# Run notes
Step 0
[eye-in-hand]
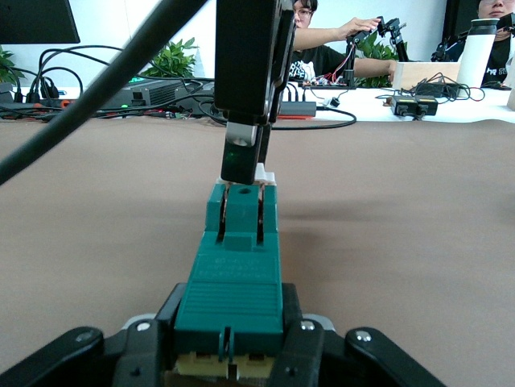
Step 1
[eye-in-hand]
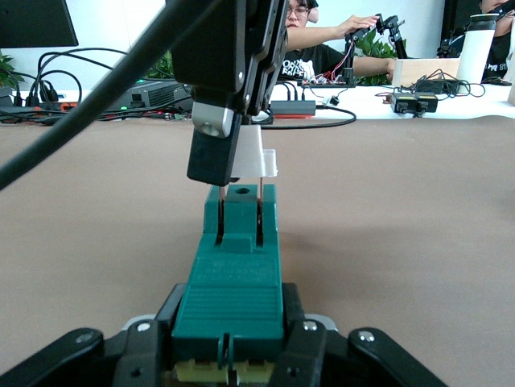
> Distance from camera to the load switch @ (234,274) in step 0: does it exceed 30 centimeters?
nope
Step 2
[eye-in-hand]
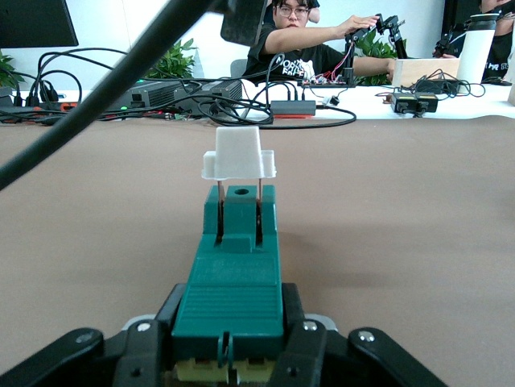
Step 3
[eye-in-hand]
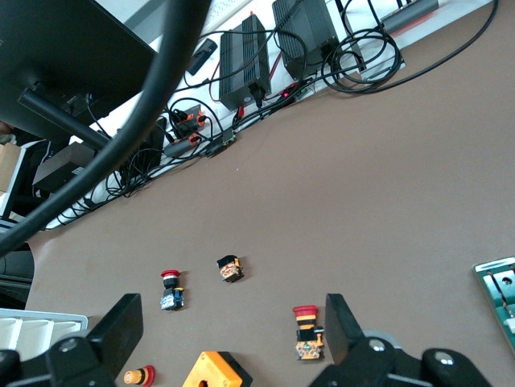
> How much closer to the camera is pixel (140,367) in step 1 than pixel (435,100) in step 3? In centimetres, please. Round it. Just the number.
42
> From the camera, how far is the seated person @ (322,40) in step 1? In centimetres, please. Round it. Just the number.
131
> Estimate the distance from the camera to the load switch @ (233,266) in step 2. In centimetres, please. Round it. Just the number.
15
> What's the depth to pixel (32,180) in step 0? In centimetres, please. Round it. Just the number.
34
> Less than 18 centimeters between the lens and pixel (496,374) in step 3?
nope
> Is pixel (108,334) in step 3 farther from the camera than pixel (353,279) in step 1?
nope
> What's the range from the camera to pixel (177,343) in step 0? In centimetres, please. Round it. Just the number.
12
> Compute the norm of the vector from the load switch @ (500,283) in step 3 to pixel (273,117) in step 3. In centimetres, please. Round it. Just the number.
51
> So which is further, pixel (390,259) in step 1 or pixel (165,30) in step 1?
pixel (390,259) in step 1
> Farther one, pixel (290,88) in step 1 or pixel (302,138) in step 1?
pixel (290,88) in step 1
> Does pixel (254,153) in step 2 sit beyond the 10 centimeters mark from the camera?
yep
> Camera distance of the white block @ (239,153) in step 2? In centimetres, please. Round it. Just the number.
16
